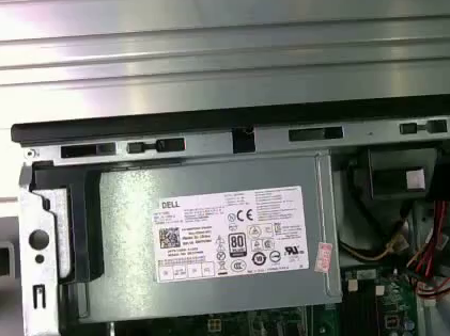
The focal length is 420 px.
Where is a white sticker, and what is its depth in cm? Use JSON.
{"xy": [241, 233], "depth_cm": 21.6}
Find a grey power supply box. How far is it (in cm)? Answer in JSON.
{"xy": [217, 236], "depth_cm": 21.5}
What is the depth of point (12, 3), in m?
0.375
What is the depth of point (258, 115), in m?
0.207
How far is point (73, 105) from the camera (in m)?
0.373
